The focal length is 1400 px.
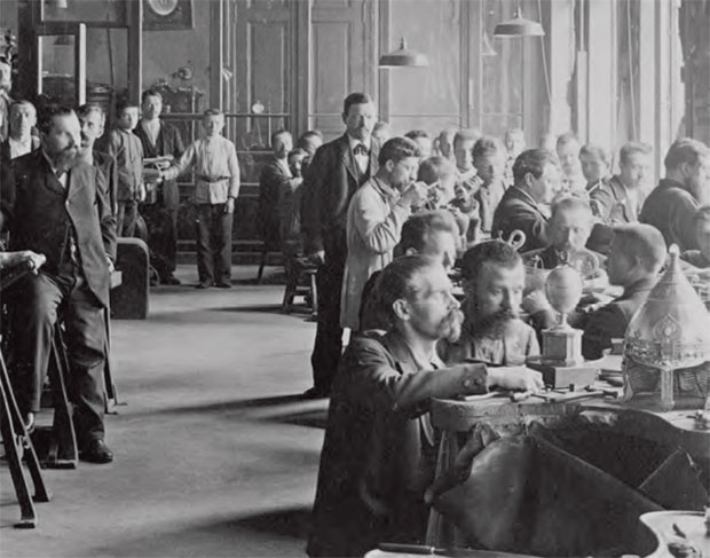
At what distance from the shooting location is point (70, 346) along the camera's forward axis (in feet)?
19.0

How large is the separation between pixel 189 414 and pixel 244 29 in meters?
9.01

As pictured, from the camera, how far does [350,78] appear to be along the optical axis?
1504 cm

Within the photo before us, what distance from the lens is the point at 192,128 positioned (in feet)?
49.1

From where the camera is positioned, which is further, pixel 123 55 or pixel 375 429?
pixel 123 55

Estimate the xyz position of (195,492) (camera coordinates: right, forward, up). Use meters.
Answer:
(-0.61, 5.32, -0.81)

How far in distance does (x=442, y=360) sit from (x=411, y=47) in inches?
468

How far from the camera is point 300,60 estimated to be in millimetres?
14805

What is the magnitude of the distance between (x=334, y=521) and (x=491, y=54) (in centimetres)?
1246

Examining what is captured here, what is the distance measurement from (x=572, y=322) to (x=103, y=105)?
36.8 feet

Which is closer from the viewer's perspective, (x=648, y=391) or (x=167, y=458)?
(x=648, y=391)

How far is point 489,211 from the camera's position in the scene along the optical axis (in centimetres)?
836

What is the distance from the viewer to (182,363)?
27.8 feet

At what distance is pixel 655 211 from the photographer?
694 cm

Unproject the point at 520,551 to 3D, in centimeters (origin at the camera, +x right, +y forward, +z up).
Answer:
(35, 299, -58)

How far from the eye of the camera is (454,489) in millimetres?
2947

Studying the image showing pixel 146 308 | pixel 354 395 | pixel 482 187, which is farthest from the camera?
pixel 146 308

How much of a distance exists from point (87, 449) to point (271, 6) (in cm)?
994

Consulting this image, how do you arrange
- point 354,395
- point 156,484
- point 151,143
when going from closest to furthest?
point 354,395 → point 156,484 → point 151,143

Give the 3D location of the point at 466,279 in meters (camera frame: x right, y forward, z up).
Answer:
(0.32, 4.05, 0.00)

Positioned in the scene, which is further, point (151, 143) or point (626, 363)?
point (151, 143)

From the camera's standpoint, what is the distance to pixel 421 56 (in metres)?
12.3

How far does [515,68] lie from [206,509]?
11.1 meters
